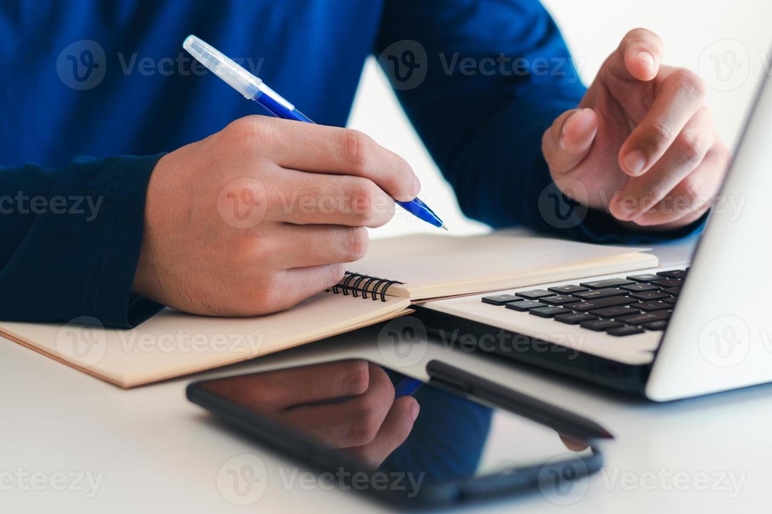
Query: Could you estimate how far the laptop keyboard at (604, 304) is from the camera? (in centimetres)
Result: The depth is 46.7 centimetres.
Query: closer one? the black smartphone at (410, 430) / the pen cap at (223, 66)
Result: The nearer one is the black smartphone.
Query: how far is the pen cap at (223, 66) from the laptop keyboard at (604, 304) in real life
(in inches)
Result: approx 8.1 inches
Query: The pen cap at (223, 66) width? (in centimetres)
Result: The pen cap at (223, 66): about 1.0 centimetres.
